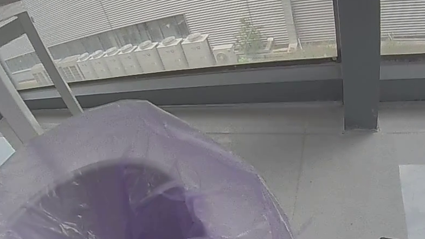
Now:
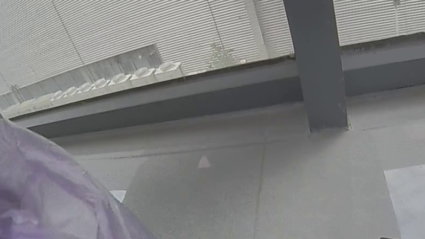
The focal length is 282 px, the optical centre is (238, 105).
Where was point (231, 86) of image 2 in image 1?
[279, 81]
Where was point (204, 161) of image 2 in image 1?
[245, 143]
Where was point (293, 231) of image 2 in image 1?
[325, 209]
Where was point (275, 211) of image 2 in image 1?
[312, 192]
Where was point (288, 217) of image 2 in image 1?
[323, 198]
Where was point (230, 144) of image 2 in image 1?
[276, 132]
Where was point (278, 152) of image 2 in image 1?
[317, 144]
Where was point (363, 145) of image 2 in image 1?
[388, 147]
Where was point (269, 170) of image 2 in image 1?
[308, 158]
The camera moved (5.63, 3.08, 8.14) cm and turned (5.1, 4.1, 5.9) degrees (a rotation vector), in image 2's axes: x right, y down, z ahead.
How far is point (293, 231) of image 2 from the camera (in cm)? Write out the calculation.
Match in image 1: (325, 209)
Lens distortion: too large to triangulate
Estimated depth ≈ 31.6 cm
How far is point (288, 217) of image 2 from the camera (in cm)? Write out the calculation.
Match in image 1: (323, 198)
Lens distortion: too large to triangulate
Estimated depth ≈ 33.2 cm
